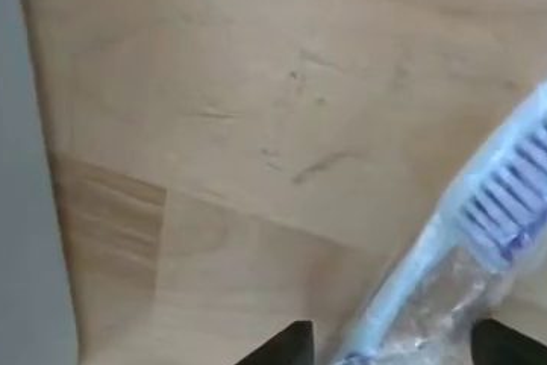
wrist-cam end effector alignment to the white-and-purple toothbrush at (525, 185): right: 2.4 centimeters, up: 3.5 centimeters
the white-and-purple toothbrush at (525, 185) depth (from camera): 9.4 centimeters
